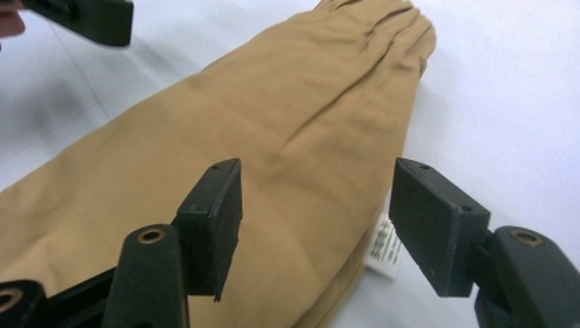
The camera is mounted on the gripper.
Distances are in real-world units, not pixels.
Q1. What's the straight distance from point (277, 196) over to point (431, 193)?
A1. 84 millimeters

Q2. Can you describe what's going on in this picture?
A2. A folded tan garment or piece of cloth lies on a pale white surface, with a small white printed tag showing at its edge. The two dark jaws of a gripper are open in the foreground, and another dark object pokes in at the top left beside what looks like a fingertip.

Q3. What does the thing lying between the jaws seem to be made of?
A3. It seems to be made of soft woven fabric.

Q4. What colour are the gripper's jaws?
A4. The gripper's jaws are black.

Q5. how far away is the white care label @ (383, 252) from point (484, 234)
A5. 78 millimeters

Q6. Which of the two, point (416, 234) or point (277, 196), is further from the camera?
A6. Point (277, 196)

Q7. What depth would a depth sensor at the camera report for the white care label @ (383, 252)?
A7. 140 millimeters

